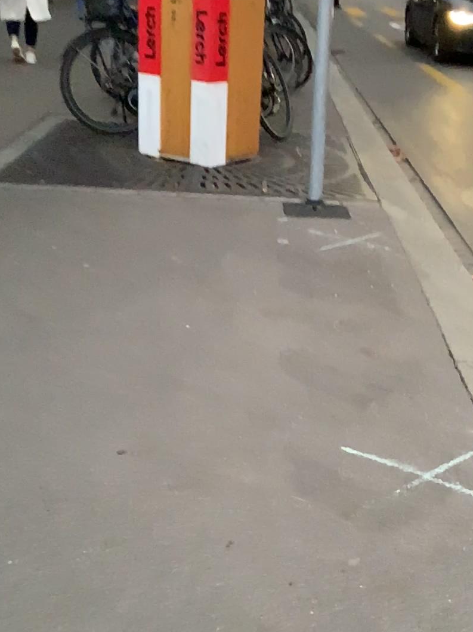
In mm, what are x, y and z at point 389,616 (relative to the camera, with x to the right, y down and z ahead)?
(298, 585, 1850)

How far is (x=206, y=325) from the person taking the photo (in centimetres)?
326

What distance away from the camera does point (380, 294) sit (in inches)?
145

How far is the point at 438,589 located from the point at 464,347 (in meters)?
1.38

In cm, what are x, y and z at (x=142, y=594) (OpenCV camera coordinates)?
(-18, 55, 189)

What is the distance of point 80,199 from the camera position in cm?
479

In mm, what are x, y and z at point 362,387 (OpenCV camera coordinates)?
(379, 216, 2841)

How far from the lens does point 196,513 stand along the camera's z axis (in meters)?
2.18

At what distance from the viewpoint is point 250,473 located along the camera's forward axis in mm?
2355

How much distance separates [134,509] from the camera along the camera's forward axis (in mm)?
2187

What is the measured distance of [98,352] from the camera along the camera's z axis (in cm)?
301

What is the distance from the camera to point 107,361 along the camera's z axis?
9.67 feet

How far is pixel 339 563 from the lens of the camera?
2.02m
